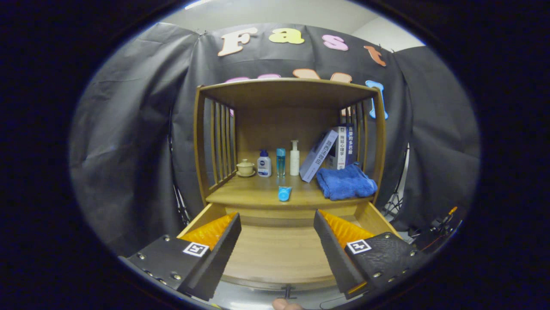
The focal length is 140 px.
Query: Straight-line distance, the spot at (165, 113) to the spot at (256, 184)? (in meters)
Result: around 0.66 m
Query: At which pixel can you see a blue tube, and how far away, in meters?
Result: (284, 193), 0.38 m
